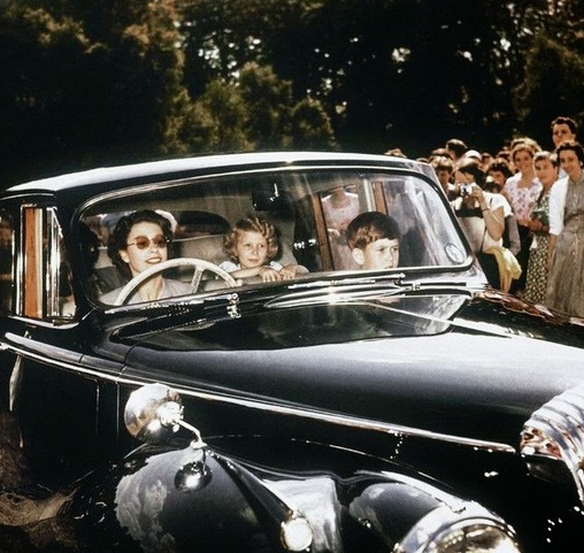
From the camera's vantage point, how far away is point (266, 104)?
4467 cm

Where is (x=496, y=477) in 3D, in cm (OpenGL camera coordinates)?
(51, -51, -237)

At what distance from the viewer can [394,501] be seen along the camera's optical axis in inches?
89.2

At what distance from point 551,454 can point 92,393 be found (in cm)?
161

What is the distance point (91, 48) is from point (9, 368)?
34.5 m

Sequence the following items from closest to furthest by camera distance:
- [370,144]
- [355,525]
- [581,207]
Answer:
[355,525] < [581,207] < [370,144]

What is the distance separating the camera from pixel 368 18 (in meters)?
46.2

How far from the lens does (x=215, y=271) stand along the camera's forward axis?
3562 mm

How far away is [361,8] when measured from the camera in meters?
46.2

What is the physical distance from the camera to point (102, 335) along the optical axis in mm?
3300

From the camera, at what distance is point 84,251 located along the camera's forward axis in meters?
3.49

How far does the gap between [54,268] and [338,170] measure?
1234 millimetres

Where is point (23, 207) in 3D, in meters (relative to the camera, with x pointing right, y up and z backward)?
(-1.11, 0.29, -3.89)

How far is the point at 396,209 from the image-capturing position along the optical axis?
13.2 feet

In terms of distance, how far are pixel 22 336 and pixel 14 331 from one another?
11 centimetres

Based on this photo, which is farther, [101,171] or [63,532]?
[101,171]

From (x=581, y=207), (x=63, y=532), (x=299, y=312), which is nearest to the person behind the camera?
(x=63, y=532)

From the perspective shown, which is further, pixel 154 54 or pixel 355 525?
pixel 154 54

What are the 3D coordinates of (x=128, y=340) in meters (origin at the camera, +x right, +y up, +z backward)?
(-0.56, -0.22, -3.23)

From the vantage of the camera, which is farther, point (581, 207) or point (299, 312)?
point (581, 207)

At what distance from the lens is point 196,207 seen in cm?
384

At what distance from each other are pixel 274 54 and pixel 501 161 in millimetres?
40702

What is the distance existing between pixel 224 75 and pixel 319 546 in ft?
164
